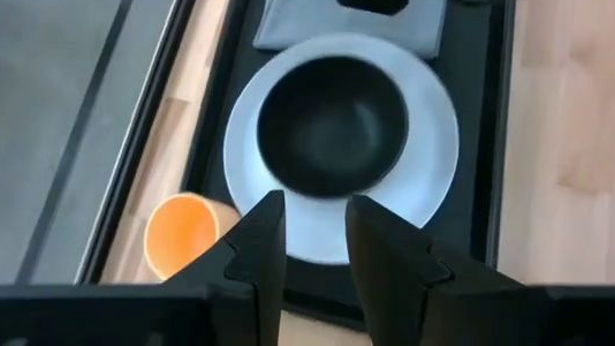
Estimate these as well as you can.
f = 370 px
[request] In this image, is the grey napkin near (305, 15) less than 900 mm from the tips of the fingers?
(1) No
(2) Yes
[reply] (2)
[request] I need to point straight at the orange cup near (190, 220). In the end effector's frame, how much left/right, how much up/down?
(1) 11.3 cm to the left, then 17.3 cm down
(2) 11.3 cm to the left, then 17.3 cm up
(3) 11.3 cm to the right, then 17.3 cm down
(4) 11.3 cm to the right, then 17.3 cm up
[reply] (1)
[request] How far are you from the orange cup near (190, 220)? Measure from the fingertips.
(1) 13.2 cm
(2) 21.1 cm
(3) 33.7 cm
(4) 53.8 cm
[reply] (3)
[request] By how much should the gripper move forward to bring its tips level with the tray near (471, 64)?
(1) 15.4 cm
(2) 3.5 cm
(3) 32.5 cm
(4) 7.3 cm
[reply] (3)
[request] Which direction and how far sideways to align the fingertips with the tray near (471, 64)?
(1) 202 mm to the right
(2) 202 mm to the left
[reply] (1)
